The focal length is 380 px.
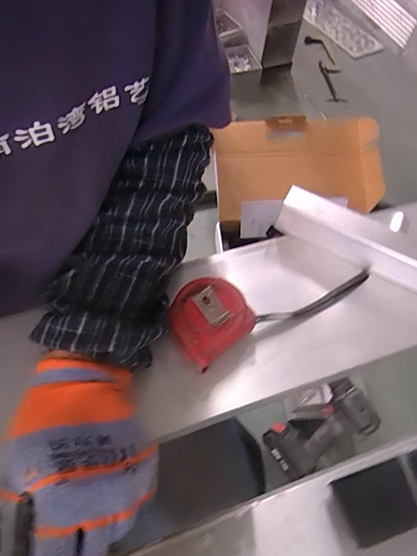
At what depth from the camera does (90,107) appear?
223 mm

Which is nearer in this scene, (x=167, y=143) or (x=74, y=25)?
(x=74, y=25)

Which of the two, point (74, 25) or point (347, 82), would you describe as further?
point (347, 82)

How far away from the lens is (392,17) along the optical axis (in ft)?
2.679

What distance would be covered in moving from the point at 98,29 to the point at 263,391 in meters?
0.284

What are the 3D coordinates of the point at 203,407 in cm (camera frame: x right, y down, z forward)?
(-0.4, 11.0, 32.4)

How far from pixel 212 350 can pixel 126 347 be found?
0.252ft

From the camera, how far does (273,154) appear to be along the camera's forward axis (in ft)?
3.587

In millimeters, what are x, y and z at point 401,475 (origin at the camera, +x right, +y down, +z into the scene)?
(143, 146, 283)

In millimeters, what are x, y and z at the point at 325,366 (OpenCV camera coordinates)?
(109, 82, 356)

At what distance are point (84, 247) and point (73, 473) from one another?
0.163 metres

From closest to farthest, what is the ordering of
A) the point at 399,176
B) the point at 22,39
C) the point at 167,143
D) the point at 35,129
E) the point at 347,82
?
the point at 22,39 < the point at 35,129 < the point at 167,143 < the point at 399,176 < the point at 347,82

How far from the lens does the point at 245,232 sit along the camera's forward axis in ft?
3.455

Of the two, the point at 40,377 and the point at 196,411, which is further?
the point at 196,411

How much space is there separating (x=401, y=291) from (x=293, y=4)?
4.507 ft

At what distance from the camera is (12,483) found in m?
0.237

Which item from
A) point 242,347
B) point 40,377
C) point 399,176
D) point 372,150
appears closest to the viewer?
point 40,377

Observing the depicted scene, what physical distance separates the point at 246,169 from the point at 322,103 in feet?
1.807

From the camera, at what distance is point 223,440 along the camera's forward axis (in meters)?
0.429

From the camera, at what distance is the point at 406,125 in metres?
1.446

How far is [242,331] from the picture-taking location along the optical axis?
331 millimetres

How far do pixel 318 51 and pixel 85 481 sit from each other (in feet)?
5.656

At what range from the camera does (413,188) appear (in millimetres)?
1389
